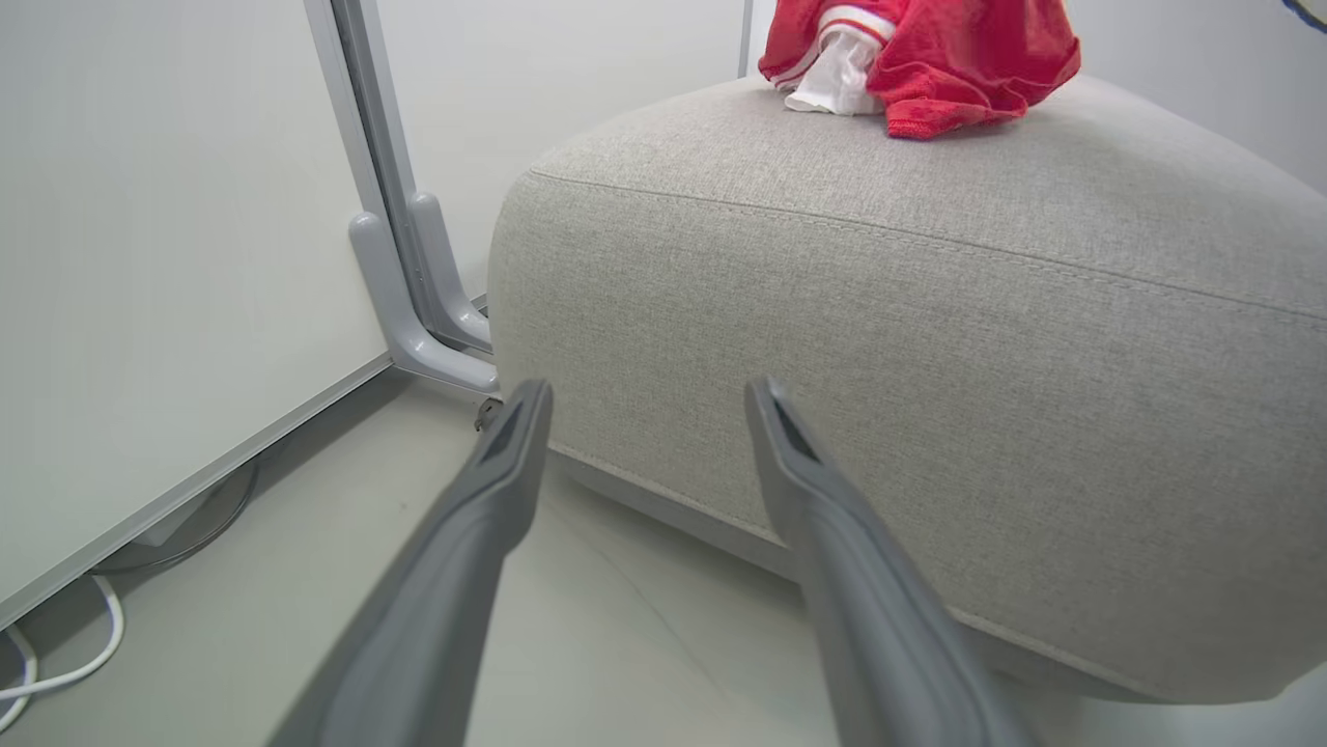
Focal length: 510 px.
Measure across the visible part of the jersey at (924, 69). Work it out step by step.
Actual size ≈ 20.1 cm
Edge pixels: (760, 69), (1078, 69)
Size in pixels = 1078 - 760 = 318 px
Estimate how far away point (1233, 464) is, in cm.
19.8
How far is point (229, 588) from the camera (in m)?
0.437
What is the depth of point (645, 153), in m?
0.326
